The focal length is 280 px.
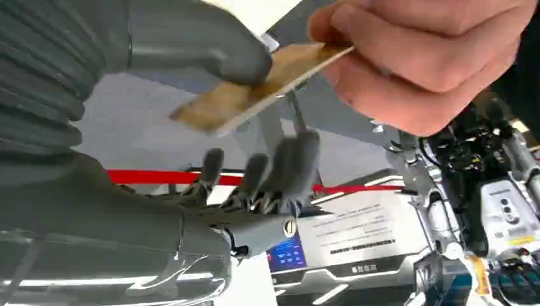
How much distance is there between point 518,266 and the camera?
1429 millimetres

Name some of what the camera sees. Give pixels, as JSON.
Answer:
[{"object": "tan card", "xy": [255, 89]}]

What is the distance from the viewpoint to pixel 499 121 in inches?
69.06

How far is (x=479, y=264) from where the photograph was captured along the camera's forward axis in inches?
58.86

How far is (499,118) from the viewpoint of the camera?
1.760m

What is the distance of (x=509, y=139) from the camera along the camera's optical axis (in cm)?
161.4

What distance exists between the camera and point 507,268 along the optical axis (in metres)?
1.446

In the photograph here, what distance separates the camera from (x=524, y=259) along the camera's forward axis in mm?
1381

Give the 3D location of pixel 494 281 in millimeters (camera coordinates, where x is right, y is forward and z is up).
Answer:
(1194, 1454, -674)

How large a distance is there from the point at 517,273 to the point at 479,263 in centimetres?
16.0

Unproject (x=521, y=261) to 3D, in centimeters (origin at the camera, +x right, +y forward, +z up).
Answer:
(128.4, 139.6, -54.2)

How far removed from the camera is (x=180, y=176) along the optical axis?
39.84 inches
